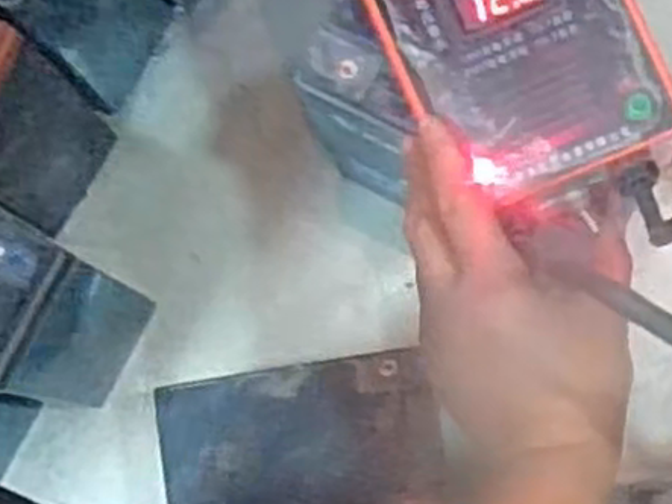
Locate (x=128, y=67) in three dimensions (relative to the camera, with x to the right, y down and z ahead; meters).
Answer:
(-0.128, -0.115, 0.742)

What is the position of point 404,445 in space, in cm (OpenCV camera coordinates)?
(3.7, 10.4, 58.3)

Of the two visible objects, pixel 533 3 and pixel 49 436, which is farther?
pixel 49 436

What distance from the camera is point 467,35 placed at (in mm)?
483

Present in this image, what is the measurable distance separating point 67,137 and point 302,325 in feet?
0.57

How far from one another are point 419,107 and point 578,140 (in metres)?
0.07

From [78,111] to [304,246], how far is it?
0.15 m

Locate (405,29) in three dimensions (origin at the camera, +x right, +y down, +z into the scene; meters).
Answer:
(0.032, -0.095, 0.486)

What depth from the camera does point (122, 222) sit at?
0.71 meters

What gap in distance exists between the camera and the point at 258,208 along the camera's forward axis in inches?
27.78

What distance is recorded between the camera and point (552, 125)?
1.535 feet

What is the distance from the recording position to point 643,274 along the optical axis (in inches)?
27.40

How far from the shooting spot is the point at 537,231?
0.49 meters

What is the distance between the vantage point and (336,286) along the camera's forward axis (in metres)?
0.70

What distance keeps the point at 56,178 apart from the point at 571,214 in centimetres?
31.4

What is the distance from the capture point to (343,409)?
23.20 inches

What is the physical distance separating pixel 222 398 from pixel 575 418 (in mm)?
236

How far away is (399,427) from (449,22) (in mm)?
218

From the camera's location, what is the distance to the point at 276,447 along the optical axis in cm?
59.0
